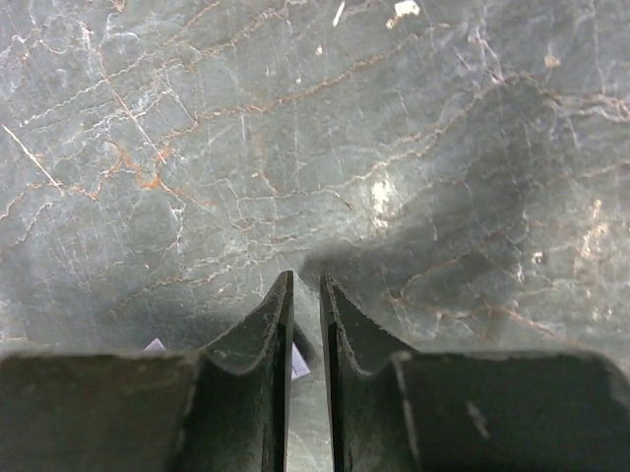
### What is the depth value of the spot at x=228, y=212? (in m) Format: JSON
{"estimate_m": 0.170}

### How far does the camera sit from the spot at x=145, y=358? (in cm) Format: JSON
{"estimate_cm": 3.5}

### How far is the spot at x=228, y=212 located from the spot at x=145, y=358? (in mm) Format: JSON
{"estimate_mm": 139}

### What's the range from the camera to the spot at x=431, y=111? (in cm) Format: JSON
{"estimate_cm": 12.4}

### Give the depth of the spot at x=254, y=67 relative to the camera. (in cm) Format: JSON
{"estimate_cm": 15.0}

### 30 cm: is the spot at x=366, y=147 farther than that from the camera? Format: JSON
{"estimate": false}

